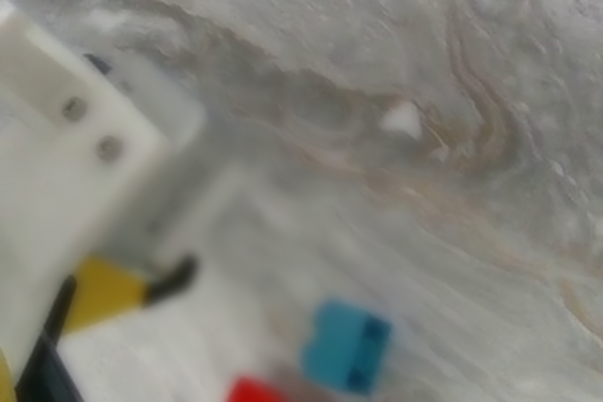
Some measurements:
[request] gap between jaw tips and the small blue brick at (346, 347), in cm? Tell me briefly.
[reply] roughly 18.7 cm
